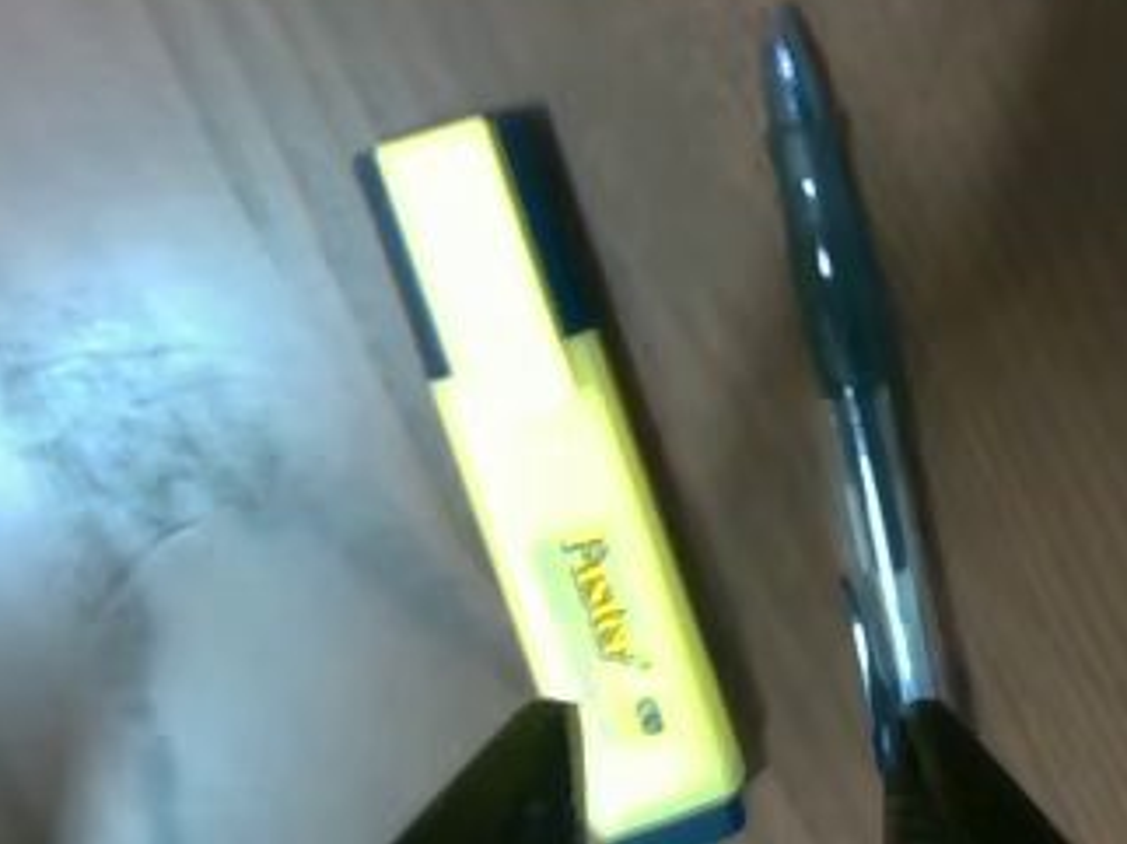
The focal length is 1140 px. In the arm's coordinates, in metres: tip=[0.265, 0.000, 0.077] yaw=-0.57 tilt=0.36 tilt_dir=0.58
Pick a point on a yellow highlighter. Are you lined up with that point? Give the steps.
Yellow highlighter: at (561, 478)
Going straight down, the gripper lands at: (643, 528)
Gap right in the image ≈ -0.012 m
Gap up in the image ≈ 0.008 m
Image right, in the arm's axes = (cos(yaw), sin(yaw)) = (cos(-0.57), sin(-0.57)) = (0.842, -0.540)
Image up, in the arm's axes = (-sin(yaw), cos(yaw)) = (0.540, 0.842)
Move = gap right · image right + gap up · image up = -0.012 · (0.842, -0.540) + 0.008 · (0.540, 0.842) = (-0.006, 0.013) m
Target = tip + move = (0.265, 0.000) + (-0.006, 0.013) = (0.259, 0.013) m
Distance to move = √((-0.006)² + 0.013²) = 0.014 m
Lined up (within 0.02 m)? 0.014 < 0.02, so yes
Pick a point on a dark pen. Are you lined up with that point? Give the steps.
Dark pen: at (855, 432)
Going straight down, the gripper lands at: (643, 528)
Gap right in the image ≈ 0.034 m
Gap up in the image ≈ 0.011 m
Image right, in the arm's axes = (cos(yaw), sin(yaw)) = (cos(-0.57), sin(-0.57)) = (0.842, -0.540)
Image up, in the arm's axes = (-sin(yaw), cos(yaw)) = (0.540, 0.842)
Move = gap right · image right + gap up · image up = 0.034 · (0.842, -0.540) + 0.011 · (0.540, 0.842) = (0.035, -0.009) m
Target = tip + move = (0.265, 0.000) + (0.035, -0.009) = (0.300, -0.009) m
Distance to move = √(0.035² + (-0.009)²) = 0.036 m
Lined up (within 0.02 m)? 0.036 ≥ 0.02, so no
